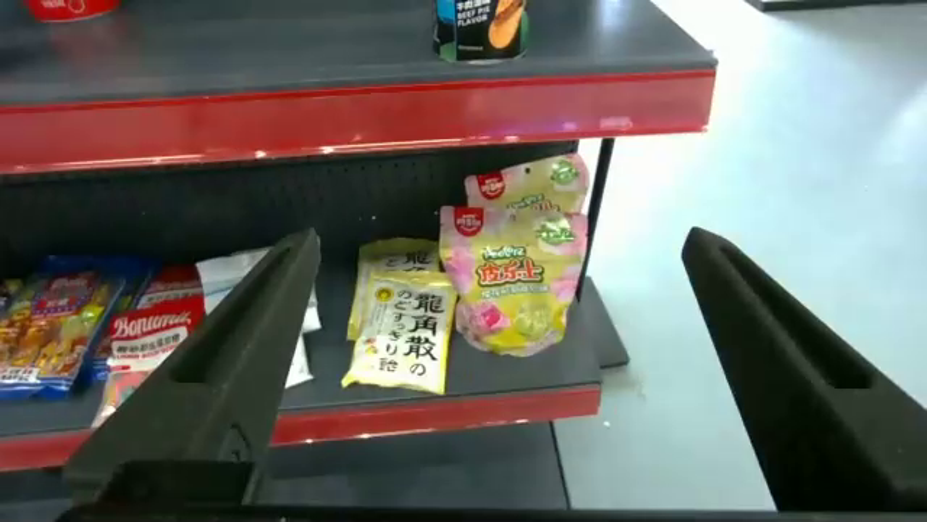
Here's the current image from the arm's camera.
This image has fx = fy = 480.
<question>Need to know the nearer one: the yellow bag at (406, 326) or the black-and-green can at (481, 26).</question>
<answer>The black-and-green can</answer>
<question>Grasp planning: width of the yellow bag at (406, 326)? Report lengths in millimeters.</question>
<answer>117 mm</answer>
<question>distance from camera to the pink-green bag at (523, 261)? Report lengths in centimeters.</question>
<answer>55.7 cm</answer>
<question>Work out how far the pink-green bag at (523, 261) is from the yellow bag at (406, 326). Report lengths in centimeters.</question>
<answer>19.2 cm</answer>
